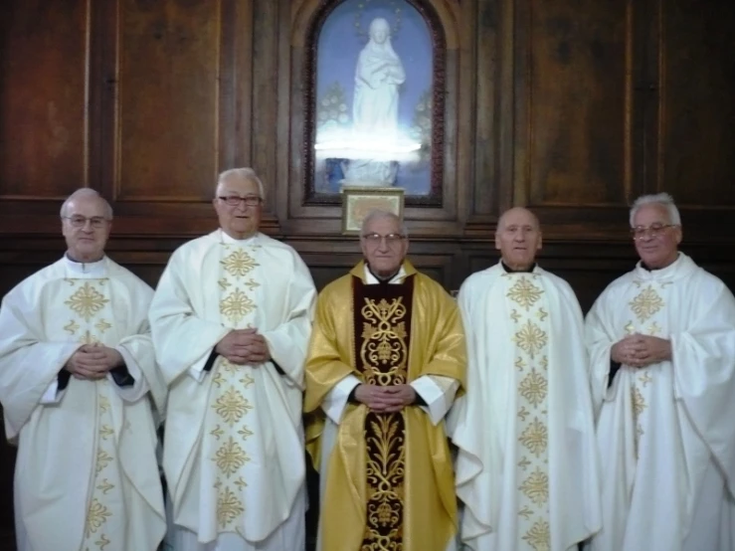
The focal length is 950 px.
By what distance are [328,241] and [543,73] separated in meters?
1.85

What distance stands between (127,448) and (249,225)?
1294mm

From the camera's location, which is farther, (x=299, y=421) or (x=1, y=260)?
(x=1, y=260)

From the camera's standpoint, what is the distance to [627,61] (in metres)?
6.46

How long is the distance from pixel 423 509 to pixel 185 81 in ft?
10.9

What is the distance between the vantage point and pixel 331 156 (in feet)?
21.4

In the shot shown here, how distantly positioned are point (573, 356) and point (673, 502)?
885 mm

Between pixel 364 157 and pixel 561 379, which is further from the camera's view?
pixel 364 157

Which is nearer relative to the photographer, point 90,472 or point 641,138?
point 90,472

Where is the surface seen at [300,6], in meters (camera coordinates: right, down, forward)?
(-0.45, -1.82, 6.41)

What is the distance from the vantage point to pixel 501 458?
4.89m

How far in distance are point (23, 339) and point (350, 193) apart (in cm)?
226

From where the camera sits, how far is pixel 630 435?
4.96 m

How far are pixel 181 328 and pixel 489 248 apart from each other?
7.96 ft

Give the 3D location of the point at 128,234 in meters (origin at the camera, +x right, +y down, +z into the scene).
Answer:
(-1.57, -0.27, 6.26)

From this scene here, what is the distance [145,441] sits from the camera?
15.9 ft

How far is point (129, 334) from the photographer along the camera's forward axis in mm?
4945

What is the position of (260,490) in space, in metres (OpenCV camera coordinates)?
(-0.53, 1.06, 4.68)

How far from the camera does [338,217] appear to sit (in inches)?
252

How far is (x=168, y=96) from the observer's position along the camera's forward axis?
6363 millimetres

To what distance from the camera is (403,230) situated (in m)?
4.89
